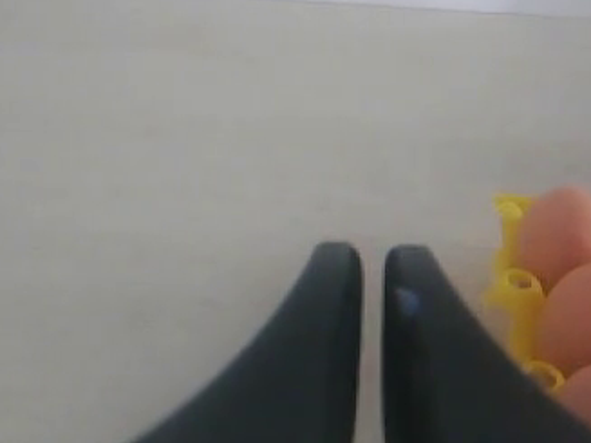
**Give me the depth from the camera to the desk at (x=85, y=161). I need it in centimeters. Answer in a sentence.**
Seen from the camera, the desk at (x=85, y=161) lies at a depth of 43.6 centimetres.

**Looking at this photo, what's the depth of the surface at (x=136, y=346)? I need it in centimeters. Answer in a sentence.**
The distance from the camera to the surface at (x=136, y=346) is 33.8 centimetres.

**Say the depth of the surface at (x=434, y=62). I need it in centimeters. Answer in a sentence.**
From the lens, the surface at (x=434, y=62) is about 54.2 centimetres away.

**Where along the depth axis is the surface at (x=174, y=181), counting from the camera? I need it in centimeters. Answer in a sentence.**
Measured from the camera, the surface at (x=174, y=181) is 42.4 centimetres away.

